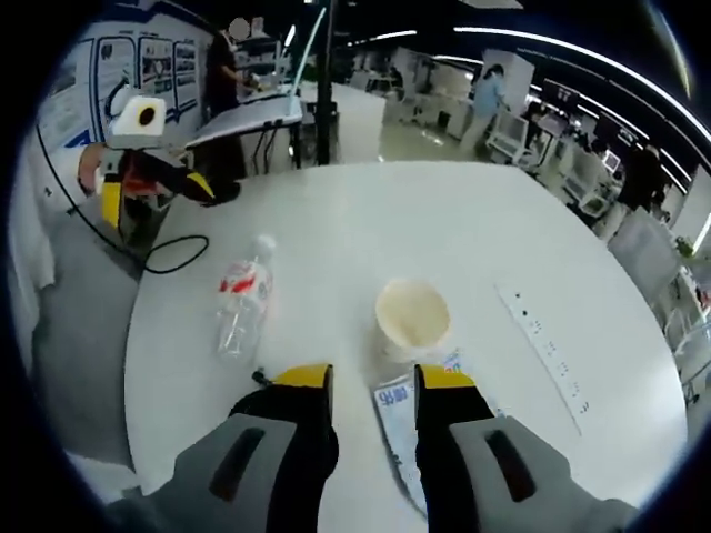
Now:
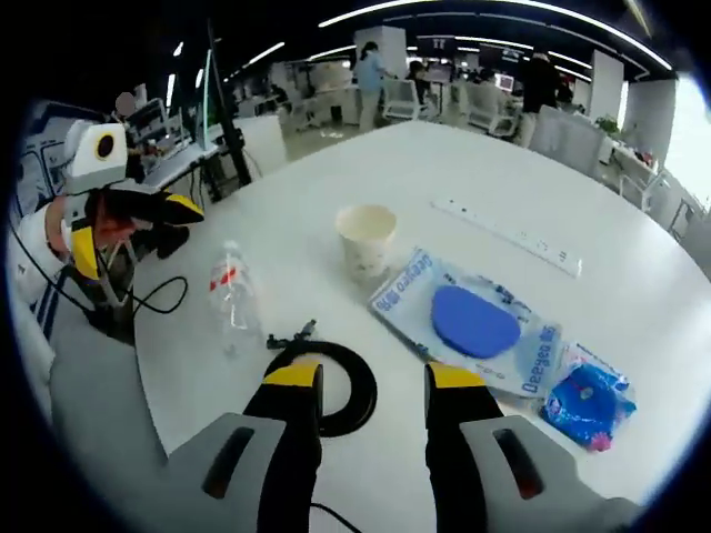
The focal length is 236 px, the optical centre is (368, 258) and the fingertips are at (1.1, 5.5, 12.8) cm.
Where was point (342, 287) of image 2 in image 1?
[358, 356]
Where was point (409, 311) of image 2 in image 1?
[407, 417]
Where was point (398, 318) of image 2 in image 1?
[393, 418]
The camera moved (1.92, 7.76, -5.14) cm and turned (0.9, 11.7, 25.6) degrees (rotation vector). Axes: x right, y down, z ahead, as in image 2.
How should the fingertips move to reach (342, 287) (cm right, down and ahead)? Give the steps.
Same point in image 1: (358, 356)
Lens distortion: small
Without the rotation = (358, 356) rotated by (-0.9, -11.7, -25.6) degrees = (356, 367)
Parallax in y = 367 - 287 = 80 px
Pixels from centre = 367 - 258 = 109 px
Depth = (focal length * move down - pixels from centre * move ahead) / parallax = (236 * 7.76 - 109 * (-5.14)) / 80 = (1831.36 - (-560.26)) / 80 = 2391.62 / 80 = 29.9 cm
Right of the camera = (x - centre x) * depth / focal length = (342 - 368) * 29.9 / 236 = -3.3 cm
Down from the camera = (y - centre y) * depth / focal length = (287 - 258) * 29.9 / 236 = 3.7 cm
From the fingertips = (right, down, depth) - fingertips = (-3.3, 3.7, 29.9) - (1.1, 5.5, 12.8) = (-4.4, -1.8, 17.1) cm
Between the fingers? no
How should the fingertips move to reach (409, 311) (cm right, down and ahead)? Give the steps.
Same point in image 1: (407, 417)
Lens distortion: too large to triangulate
Estimated depth: about 25.3 cm
Right of the camera: about 4.5 cm
Down from the camera: about 5.9 cm
From the fingertips = (right, down, depth) - fingertips = (4.5, 5.9, 25.3) - (1.1, 5.5, 12.8) = (3.4, 0.4, 12.5) cm
Between the fingers? no
